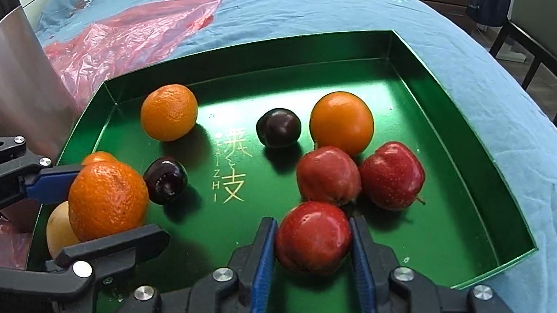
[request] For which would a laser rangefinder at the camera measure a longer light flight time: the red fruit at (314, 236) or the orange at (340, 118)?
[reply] the orange
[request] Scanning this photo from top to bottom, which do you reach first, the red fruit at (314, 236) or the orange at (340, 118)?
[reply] the orange
